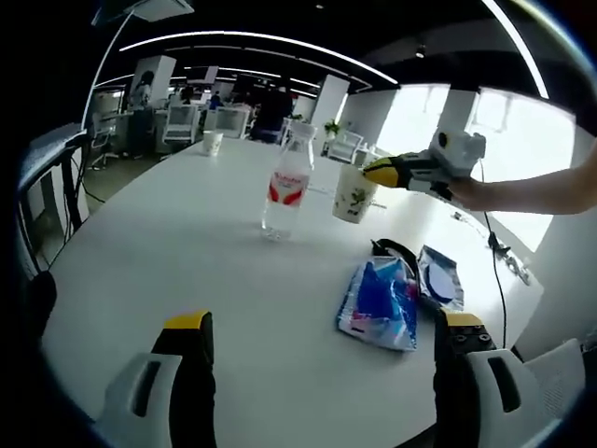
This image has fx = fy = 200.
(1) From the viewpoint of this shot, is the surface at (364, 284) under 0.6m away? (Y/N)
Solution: Y
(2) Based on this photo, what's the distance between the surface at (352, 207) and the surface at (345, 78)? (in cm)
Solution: around 592.9cm
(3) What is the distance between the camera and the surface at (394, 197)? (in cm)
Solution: around 82.1cm
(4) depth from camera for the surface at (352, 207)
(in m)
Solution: around 0.298m
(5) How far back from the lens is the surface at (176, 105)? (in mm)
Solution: around 1699mm
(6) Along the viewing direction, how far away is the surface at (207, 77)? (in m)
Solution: around 2.021m
